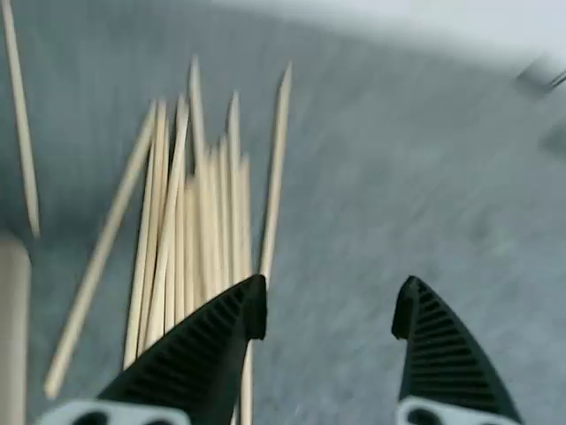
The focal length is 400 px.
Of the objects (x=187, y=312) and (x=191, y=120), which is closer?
(x=187, y=312)

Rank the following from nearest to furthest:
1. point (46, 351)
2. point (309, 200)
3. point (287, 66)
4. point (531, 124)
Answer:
point (46, 351) < point (309, 200) < point (287, 66) < point (531, 124)

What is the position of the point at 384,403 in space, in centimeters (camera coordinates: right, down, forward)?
(5.7, 12.0, 25.3)

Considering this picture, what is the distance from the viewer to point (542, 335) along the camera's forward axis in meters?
0.30

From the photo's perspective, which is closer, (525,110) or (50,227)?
(50,227)

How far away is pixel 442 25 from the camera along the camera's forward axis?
1.275 ft

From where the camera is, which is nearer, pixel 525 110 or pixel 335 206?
pixel 335 206

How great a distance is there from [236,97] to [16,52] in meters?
0.15

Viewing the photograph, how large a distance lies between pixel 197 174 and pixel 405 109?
7.62 inches

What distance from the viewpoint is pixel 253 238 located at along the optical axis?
0.877 feet

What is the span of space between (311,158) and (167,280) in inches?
5.41

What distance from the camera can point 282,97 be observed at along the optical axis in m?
0.32

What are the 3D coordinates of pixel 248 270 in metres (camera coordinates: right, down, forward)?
(-0.029, 0.037, 0.257)

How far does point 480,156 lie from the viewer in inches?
14.03

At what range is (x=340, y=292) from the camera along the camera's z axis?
0.27m

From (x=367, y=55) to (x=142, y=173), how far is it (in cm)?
22.8

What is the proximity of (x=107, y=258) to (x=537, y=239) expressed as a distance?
332 millimetres

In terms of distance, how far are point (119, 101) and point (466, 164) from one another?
0.928 feet

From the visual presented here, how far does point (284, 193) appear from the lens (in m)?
0.29

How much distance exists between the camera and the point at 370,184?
31.2 centimetres

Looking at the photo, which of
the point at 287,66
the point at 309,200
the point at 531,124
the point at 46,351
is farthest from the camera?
the point at 531,124

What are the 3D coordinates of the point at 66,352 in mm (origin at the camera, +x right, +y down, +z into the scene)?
(-122, 75, 215)

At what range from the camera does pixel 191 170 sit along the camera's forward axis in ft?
0.91
